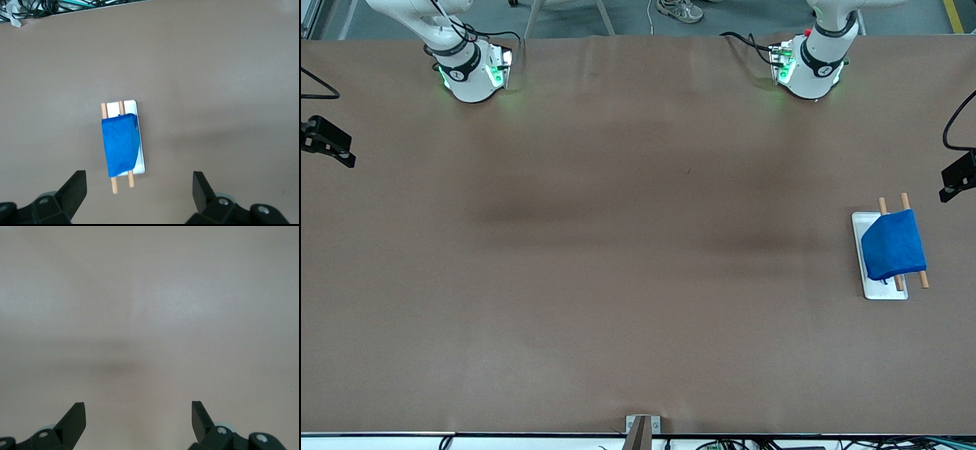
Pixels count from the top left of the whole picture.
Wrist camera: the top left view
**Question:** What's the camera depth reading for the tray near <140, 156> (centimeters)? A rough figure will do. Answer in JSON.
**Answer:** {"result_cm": 59}

